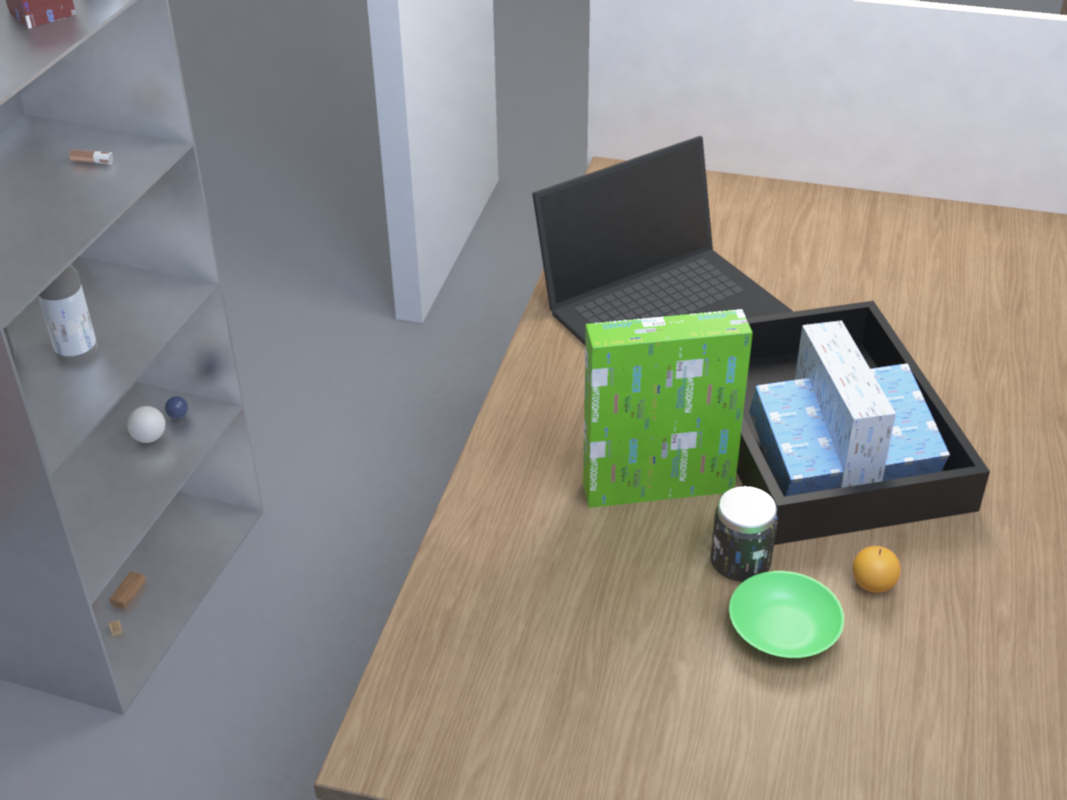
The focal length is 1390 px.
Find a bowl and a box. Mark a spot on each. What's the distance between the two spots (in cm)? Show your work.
Bowl: at (786, 614), depth: about 176.8 cm
Box: at (663, 406), depth: about 182.4 cm
Gap in the image plane: about 30.4 cm
Depth gap = 182.4 - 176.8 = 5.6 cm
Distance = sqrt(gap in the image plane^2 + depth gap^2) = sqrt(30.4^2 + 5.6^2) = 30.9 cm
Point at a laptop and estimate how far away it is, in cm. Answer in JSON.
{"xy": [638, 244], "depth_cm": 230.5}
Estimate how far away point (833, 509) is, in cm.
184.7
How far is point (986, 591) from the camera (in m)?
1.800
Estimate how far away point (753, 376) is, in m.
2.138
